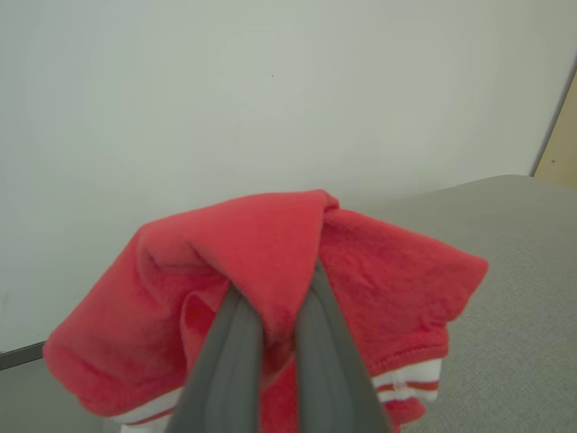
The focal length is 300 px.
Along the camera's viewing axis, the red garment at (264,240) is 0.08 meters out.
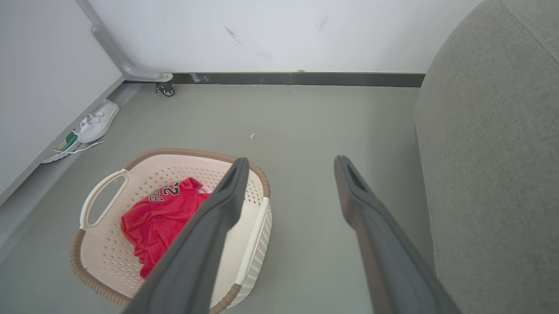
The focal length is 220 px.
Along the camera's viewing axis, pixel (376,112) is 0.58 meters out.
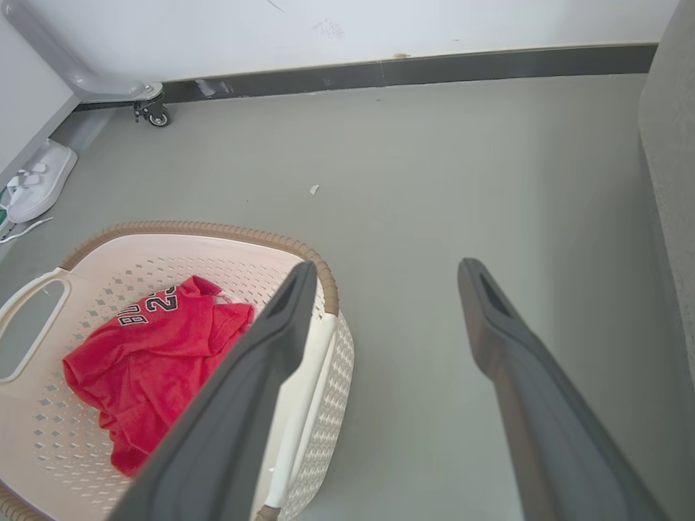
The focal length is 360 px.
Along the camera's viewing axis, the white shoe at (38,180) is 0.65 meters out.
